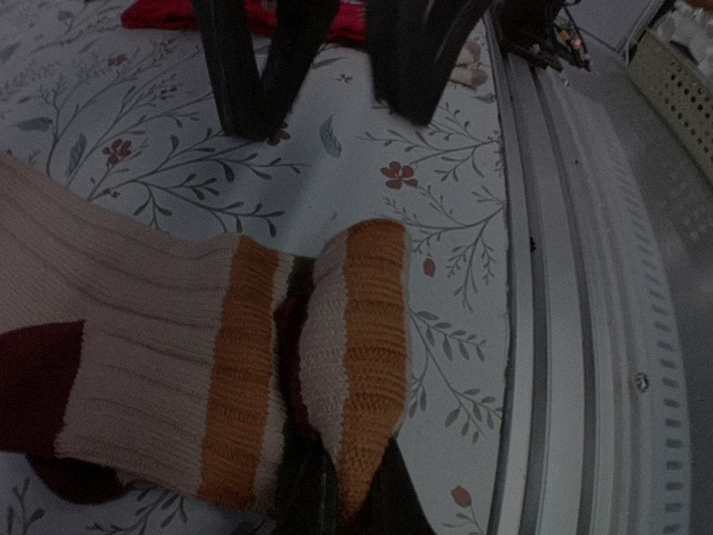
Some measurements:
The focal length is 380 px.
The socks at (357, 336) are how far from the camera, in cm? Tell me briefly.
The socks at (357, 336) sit 9.2 cm from the camera.
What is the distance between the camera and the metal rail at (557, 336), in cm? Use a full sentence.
The metal rail at (557, 336) lies at roughly 14.7 cm from the camera.
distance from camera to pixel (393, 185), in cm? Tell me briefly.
The scene depth at pixel (393, 185) is 16.9 cm.
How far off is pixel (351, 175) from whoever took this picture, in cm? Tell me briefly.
By my estimate, pixel (351, 175) is 16.6 cm from the camera.
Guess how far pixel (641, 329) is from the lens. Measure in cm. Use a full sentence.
From where the picture was taken, pixel (641, 329) is about 16.0 cm away.
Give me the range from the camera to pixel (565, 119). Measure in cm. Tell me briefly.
Pixel (565, 119) appears at a camera distance of 25.5 cm.
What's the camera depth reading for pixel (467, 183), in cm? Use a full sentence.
The estimated depth of pixel (467, 183) from the camera is 18.3 cm.
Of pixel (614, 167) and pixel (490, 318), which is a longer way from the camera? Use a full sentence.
Of pixel (614, 167) and pixel (490, 318), the one farther from the camera is pixel (614, 167).
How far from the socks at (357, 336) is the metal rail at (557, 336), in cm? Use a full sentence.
The metal rail at (557, 336) and the socks at (357, 336) sit about 10.5 cm from each other.
